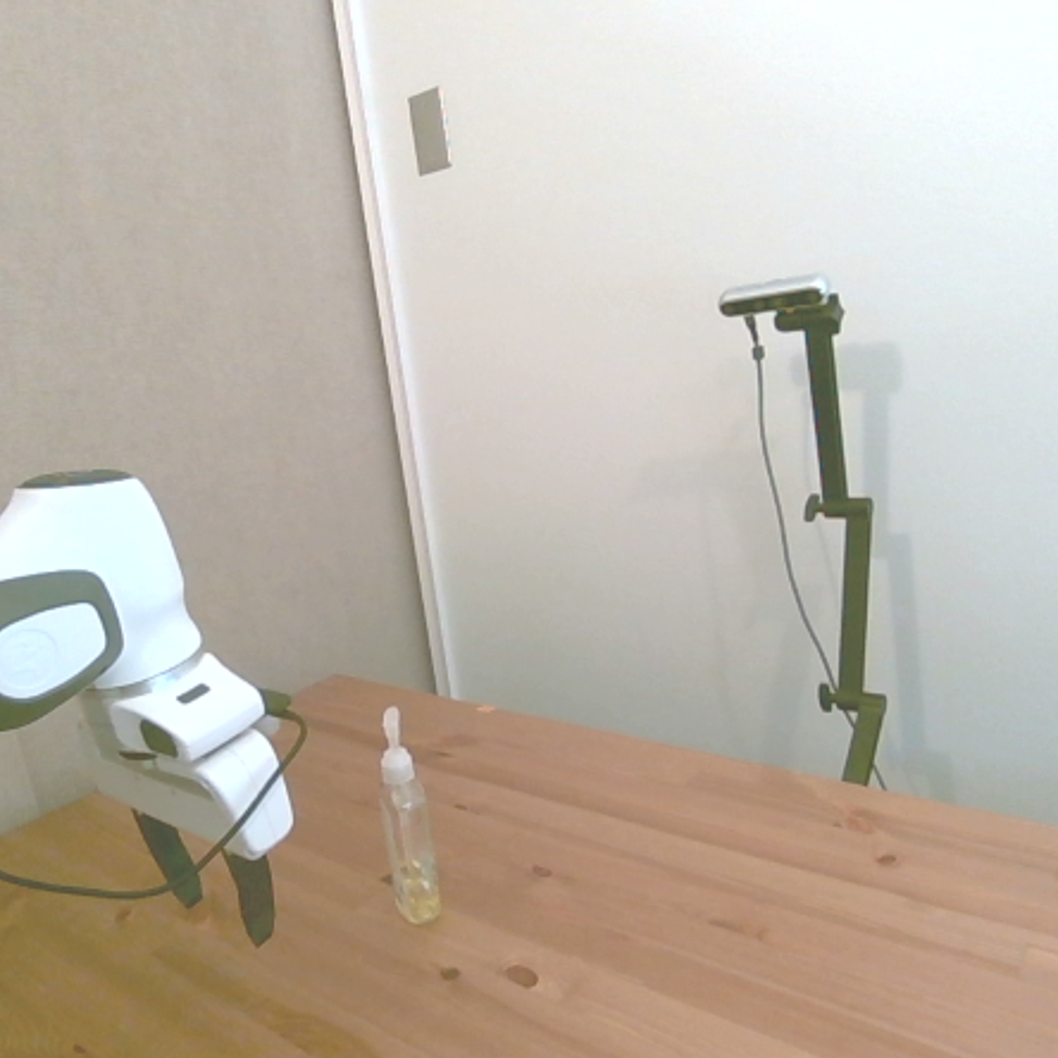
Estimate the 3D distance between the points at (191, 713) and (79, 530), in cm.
13.1
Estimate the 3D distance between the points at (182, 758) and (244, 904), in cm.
13.1
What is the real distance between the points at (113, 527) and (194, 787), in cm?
18.0
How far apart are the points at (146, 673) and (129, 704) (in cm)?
2.2
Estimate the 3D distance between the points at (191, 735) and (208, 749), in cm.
1.6
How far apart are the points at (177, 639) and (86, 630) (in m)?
0.075
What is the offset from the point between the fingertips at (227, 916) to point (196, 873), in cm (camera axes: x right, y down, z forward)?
-3.0, -2.5, 2.4
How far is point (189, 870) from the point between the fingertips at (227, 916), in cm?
4.8
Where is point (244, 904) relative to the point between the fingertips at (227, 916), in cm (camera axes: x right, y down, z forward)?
2.5, -2.7, -5.2
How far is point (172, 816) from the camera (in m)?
0.659
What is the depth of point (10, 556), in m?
0.540
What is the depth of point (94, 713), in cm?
61.3
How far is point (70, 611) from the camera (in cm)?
53.9
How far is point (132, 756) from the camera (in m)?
0.633
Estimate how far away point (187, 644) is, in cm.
62.1
